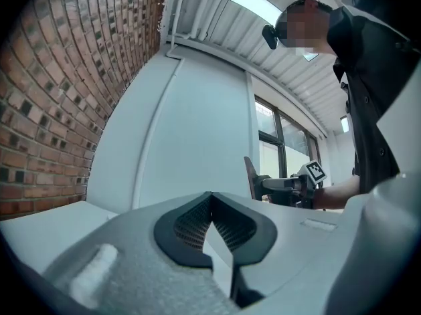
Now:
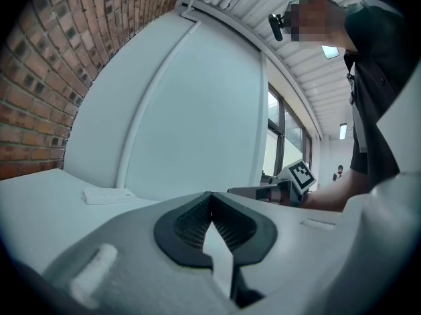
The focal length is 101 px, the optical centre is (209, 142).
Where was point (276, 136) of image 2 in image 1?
[275, 147]
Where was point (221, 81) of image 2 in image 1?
[208, 114]
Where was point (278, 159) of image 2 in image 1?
[281, 167]
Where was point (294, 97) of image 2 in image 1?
[288, 104]
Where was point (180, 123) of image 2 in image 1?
[177, 158]
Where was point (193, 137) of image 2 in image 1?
[189, 168]
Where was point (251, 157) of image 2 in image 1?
[246, 176]
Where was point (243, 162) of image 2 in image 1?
[239, 182]
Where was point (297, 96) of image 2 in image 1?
[290, 103]
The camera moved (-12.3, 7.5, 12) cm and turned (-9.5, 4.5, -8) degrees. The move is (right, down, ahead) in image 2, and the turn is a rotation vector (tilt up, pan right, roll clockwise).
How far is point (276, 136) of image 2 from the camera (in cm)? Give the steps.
Same point in image 1: (275, 147)
Lens distortion: too large to triangulate
Depth ≈ 159.3 cm
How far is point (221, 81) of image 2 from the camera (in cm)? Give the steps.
Same point in image 1: (208, 114)
Lens distortion: too large to triangulate
Depth ≈ 73.6 cm
